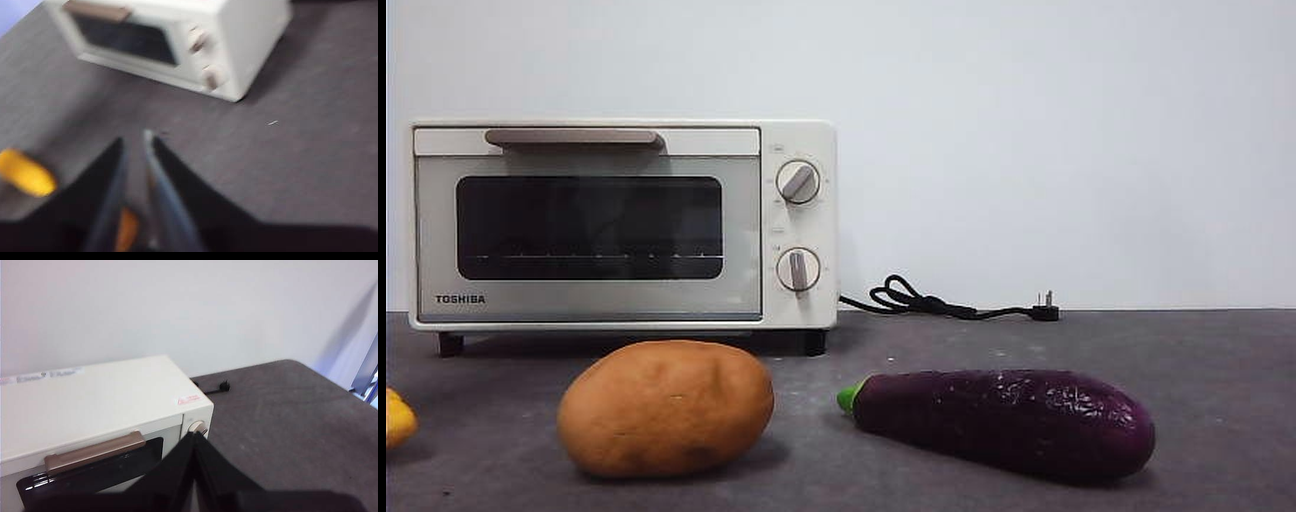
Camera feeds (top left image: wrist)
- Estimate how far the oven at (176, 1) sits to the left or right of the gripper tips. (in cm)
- 5.1 cm to the right.
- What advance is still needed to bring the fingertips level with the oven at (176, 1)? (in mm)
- 408 mm.
